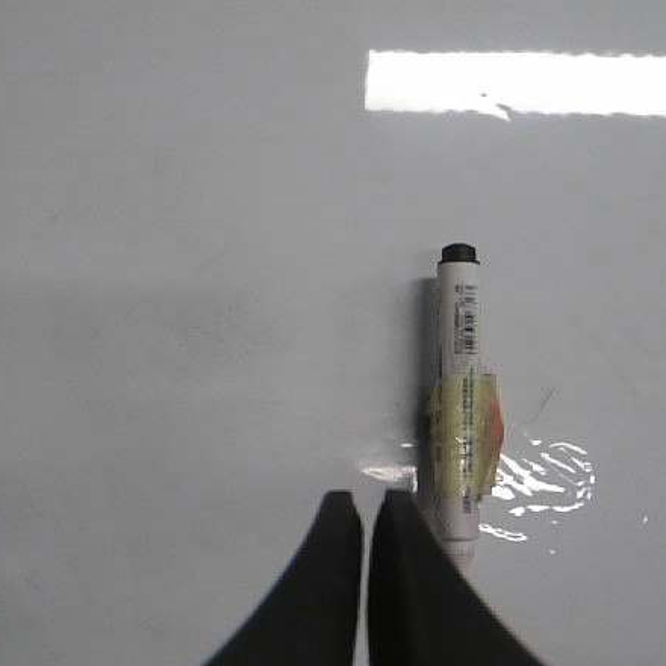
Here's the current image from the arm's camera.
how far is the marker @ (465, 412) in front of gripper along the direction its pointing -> 13.8 centimeters
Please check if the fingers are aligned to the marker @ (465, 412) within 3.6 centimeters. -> No
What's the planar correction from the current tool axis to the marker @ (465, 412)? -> 3.6 centimeters right / 4.6 centimeters down
